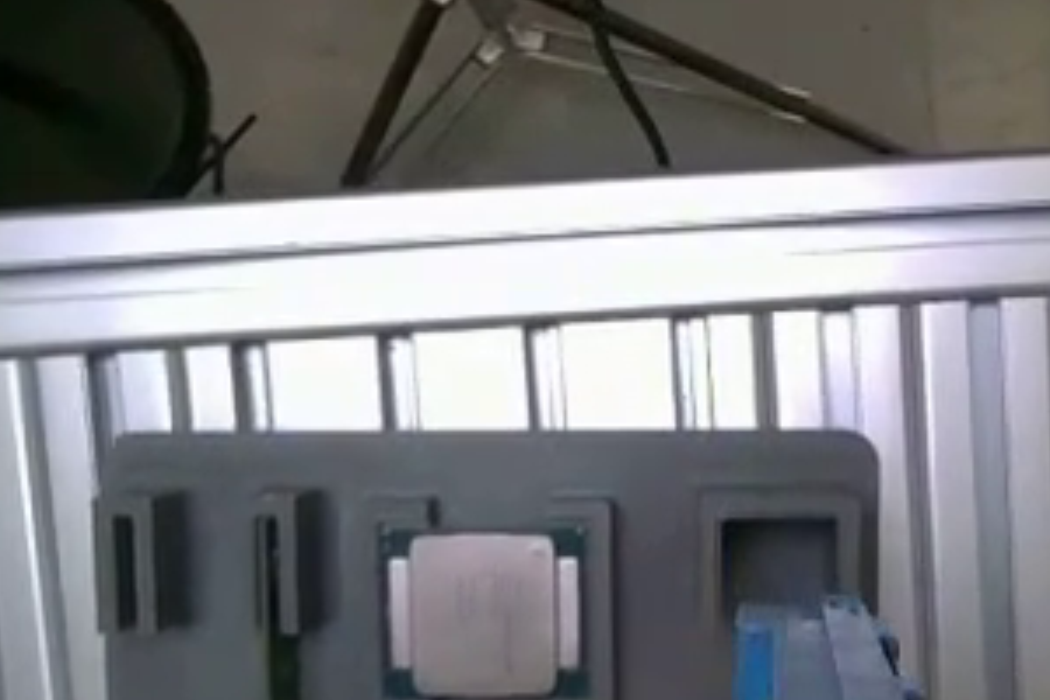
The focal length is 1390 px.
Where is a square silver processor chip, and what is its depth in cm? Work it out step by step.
Pixel: (477, 586)
Endpoints: (481, 537), (481, 698)
Apparent size = 698 - 537 = 161 px
Physical size ≈ 4.1 cm
Distance from the camera = focal length * physical size / apparent size = 1390 * 4.1 / 161 = 35.4 cm
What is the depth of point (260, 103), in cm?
114.5
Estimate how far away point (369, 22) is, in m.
1.147
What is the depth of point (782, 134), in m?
1.140
